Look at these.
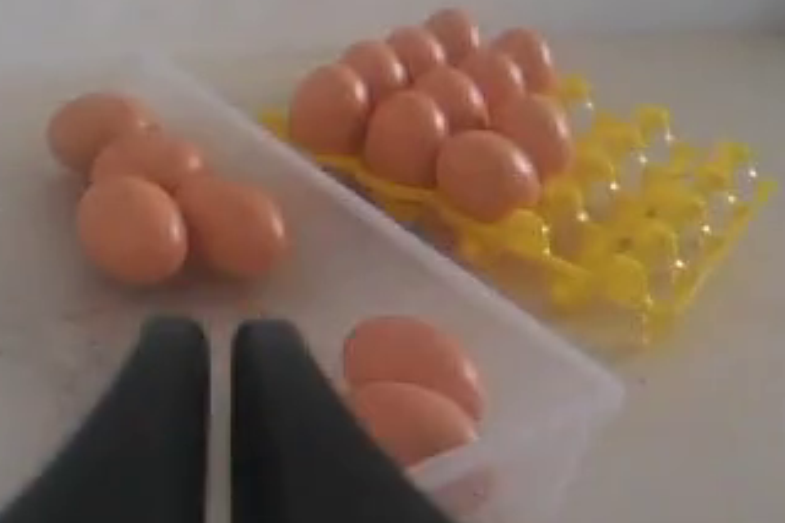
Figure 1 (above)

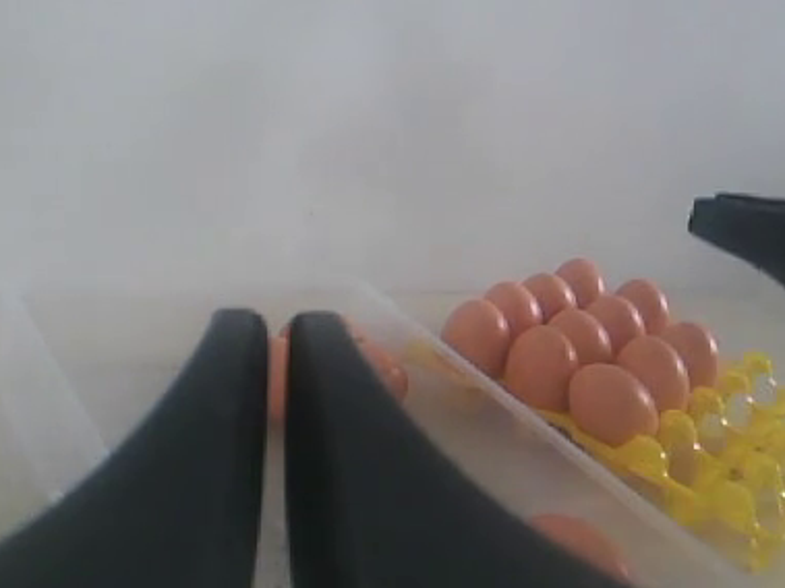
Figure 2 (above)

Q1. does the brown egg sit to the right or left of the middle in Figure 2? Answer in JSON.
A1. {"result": "right"}

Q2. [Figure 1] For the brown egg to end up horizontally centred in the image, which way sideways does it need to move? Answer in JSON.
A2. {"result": "right"}

